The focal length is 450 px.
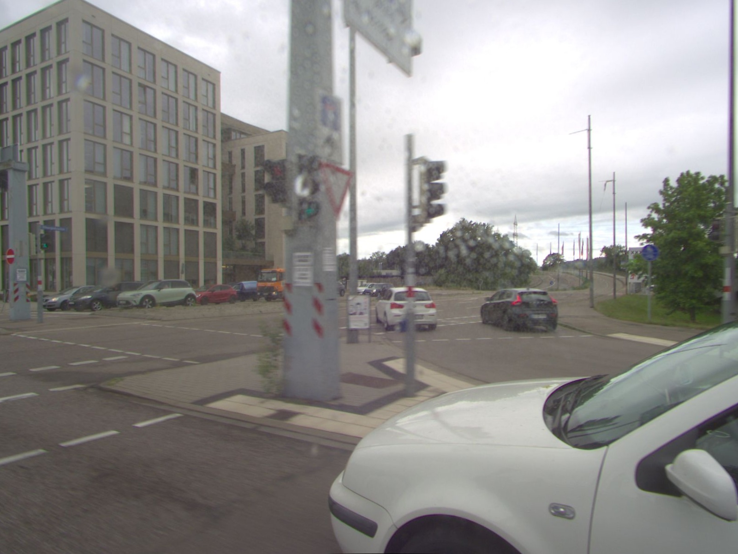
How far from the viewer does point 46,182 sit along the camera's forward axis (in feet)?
148

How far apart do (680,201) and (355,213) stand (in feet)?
75.5

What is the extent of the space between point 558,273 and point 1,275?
7815cm

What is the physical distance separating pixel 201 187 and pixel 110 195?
11.2m

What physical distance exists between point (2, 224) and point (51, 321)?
42.6 m

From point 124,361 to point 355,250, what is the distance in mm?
5931

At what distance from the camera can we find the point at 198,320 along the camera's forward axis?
59.7 ft

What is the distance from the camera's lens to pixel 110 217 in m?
45.0

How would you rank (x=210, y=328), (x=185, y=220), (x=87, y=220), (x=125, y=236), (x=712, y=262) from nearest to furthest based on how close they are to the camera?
1. (x=210, y=328)
2. (x=712, y=262)
3. (x=87, y=220)
4. (x=125, y=236)
5. (x=185, y=220)

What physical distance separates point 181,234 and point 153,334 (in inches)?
1644

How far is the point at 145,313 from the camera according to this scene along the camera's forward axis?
1937 centimetres

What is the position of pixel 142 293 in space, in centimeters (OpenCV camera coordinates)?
(-1175, 82, 2378)

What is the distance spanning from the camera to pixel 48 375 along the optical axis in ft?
25.8

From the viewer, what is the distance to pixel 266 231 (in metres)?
69.2

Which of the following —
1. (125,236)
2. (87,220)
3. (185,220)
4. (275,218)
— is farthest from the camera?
(275,218)

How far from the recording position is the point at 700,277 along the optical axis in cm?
2351

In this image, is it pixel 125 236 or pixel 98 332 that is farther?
pixel 125 236

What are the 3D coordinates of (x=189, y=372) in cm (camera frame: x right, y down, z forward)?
(-311, 158, 791)

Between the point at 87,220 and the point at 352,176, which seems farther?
the point at 87,220

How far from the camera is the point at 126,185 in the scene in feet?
152

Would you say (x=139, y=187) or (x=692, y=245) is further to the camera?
(x=139, y=187)

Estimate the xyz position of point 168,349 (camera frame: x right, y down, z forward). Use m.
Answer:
(-4.79, 1.66, 10.95)

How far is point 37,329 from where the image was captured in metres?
14.5
